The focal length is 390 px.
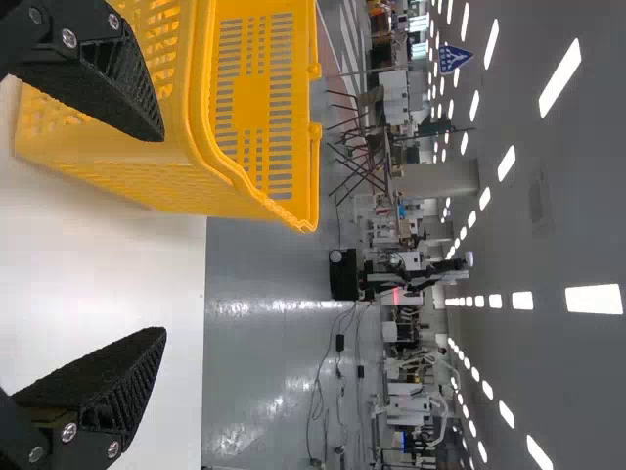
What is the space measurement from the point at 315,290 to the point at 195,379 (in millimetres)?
3361

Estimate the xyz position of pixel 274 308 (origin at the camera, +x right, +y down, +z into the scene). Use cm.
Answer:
(-30.7, 54.6, 276.3)

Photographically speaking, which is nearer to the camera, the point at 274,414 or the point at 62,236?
the point at 62,236

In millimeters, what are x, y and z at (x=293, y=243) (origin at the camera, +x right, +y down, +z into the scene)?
(-199, 90, 3299)

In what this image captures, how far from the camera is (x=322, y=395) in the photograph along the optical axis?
12.624 feet

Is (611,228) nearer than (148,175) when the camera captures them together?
No

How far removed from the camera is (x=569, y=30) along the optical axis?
3910 millimetres

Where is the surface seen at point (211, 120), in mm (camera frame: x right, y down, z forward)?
(-136, -144, 494)

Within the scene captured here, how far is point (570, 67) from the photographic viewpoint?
3912mm

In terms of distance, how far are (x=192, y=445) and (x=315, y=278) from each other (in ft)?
11.13

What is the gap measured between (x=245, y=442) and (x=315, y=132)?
86.98 inches

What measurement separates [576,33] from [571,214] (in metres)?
1.82

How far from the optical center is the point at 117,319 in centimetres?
39.3

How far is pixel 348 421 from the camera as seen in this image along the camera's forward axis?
16.314ft

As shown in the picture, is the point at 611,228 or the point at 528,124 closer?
the point at 611,228

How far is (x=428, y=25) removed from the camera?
831.5 centimetres

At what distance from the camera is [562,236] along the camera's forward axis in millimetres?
4372

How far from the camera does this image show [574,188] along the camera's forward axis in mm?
4019

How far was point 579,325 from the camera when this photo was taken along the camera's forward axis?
4.09m

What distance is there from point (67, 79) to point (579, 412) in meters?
5.45

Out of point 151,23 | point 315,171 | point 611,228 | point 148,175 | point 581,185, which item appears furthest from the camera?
point 581,185

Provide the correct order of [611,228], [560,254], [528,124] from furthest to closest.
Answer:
[528,124]
[560,254]
[611,228]

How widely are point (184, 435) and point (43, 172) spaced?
0.37m
